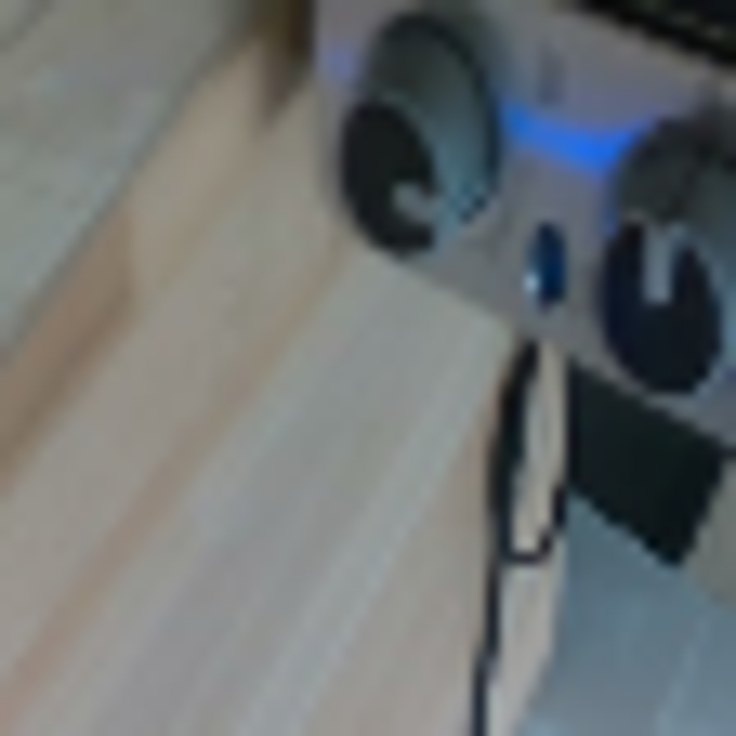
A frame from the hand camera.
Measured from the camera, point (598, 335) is 15.8 in away.
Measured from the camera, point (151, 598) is 17.5 in away.
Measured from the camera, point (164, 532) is 17.5 in away.
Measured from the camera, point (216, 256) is 17.2 in away.
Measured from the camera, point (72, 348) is 15.0 in away.
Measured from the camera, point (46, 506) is 15.2 in away.
